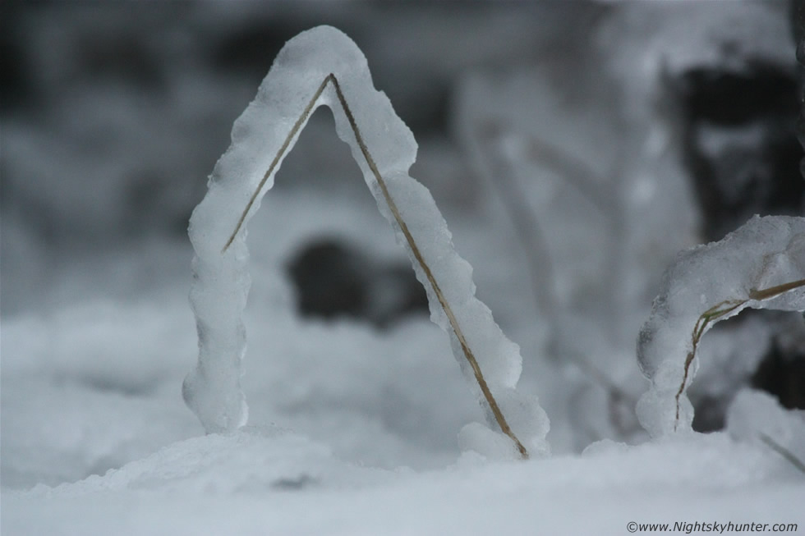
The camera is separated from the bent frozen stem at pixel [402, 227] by 29 centimeters.
